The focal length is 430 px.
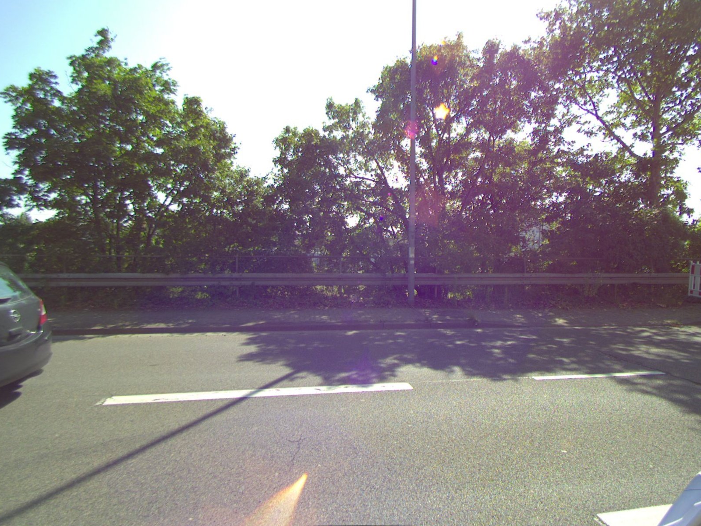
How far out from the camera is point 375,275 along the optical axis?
11631 mm

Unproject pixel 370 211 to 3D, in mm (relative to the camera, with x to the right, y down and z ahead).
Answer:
(749, -1840, 16040)

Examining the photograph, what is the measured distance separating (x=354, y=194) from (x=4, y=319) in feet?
34.3

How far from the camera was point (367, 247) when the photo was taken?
1290 cm

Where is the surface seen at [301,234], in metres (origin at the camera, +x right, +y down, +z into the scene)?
(-1.36, -0.77, 12.13)

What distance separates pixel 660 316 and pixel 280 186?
10.2 m

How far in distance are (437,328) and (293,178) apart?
601 cm

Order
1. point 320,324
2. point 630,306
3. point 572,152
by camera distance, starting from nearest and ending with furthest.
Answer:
point 320,324
point 630,306
point 572,152

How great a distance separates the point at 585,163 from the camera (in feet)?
46.3

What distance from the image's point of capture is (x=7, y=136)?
10.6 meters

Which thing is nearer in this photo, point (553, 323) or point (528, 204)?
point (553, 323)

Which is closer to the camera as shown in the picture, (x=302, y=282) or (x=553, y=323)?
(x=553, y=323)

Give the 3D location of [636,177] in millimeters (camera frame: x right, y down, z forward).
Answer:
(11094, -3190, 16515)

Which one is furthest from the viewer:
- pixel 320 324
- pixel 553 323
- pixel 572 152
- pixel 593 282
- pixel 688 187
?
pixel 688 187

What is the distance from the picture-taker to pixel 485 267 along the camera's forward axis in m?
14.5

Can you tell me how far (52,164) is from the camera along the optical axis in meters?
10.7

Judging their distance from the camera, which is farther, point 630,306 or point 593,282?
point 593,282

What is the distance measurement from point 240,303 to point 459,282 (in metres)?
5.84

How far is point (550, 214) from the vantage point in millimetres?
14917

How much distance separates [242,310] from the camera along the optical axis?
10.3 metres

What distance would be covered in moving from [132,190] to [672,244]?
15.5 metres

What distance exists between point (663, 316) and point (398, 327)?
21.8 ft

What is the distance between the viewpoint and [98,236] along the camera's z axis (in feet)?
39.9
